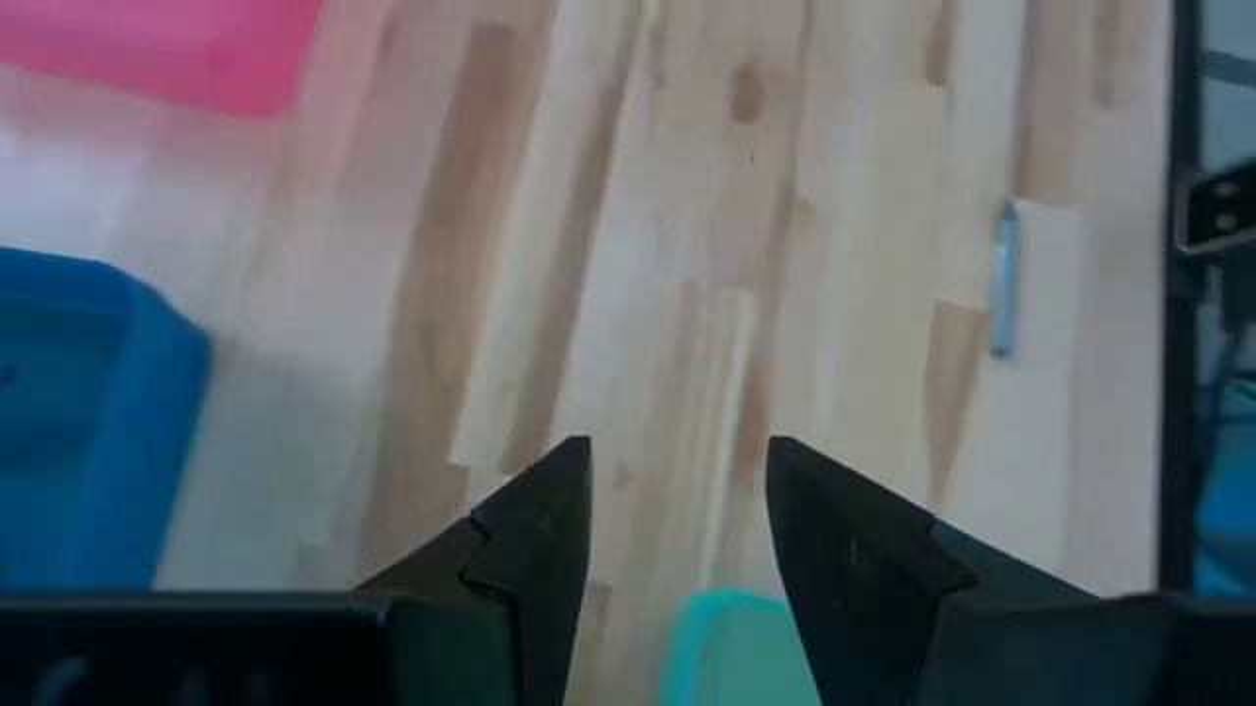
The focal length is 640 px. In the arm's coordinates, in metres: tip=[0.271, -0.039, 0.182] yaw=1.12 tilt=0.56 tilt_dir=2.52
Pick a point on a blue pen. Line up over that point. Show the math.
Blue pen: at (1005, 267)
Spot straight below the gripper: (612, 485)
Error right in the picture ≈ 0.215 m
Error up in the picture ≈ 0.115 m
Picture right, in the arm's axes = (cos(yaw), sin(yaw)) = (cos(1.12), sin(1.12)) = (0.436, 0.900)
Picture up, in the arm's axes = (-sin(yaw), cos(yaw)) = (-0.900, 0.436)
Move = error right · picture right + error up · picture up = 0.215 · (0.436, 0.900) + 0.115 · (-0.900, 0.436) = (-0.010, 0.244) m
New position = tip + move = (0.271, -0.039) + (-0.010, 0.244) = (0.261, 0.205) m
Distance to move = √((-0.010)² + 0.244²) = 0.244 m
Lined up already (within 0.02 m)? 0.244 ≥ 0.02, so no
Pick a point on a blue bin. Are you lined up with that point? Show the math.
Blue bin: at (103, 353)
Spot straight below the gripper: (612, 485)
Error right in the picture ≈ -0.234 m
Error up in the picture ≈ 0.058 m
Picture right, in the arm's axes = (cos(yaw), sin(yaw)) = (cos(1.12), sin(1.12)) = (0.436, 0.900)
Picture up, in the arm's axes = (-sin(yaw), cos(yaw)) = (-0.900, 0.436)
Move = error right · picture right + error up · picture up = -0.234 · (0.436, 0.900) + 0.058 · (-0.900, 0.436) = (-0.154, -0.185) m
New position = tip + move = (0.271, -0.039) + (-0.154, -0.185) = (0.117, -0.224) m
Distance to move = √((-0.154)² + (-0.185)²) = 0.241 m
Lined up (within 0.02 m)? 0.241 ≥ 0.02, so no
